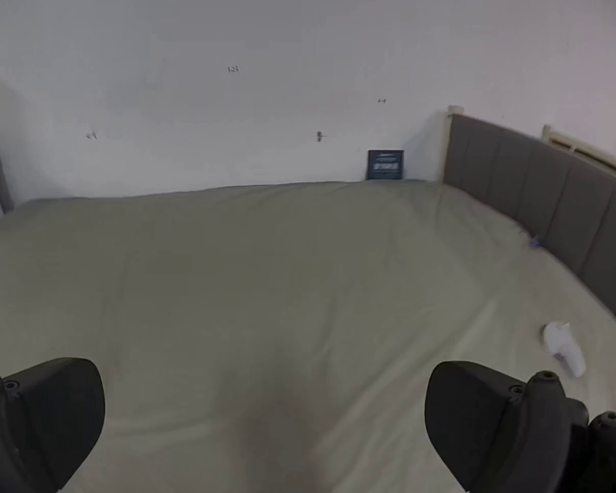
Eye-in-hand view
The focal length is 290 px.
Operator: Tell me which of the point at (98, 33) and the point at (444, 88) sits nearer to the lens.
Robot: point at (98, 33)
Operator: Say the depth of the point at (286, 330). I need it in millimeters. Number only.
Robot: 499
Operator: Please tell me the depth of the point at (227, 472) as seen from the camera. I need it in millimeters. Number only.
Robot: 282
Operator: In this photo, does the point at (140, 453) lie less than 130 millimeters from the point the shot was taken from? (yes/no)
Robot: no
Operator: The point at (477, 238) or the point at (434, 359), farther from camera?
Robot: point at (477, 238)
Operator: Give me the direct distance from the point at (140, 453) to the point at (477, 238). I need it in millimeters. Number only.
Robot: 907
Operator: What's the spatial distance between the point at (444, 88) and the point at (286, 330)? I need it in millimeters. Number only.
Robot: 1242
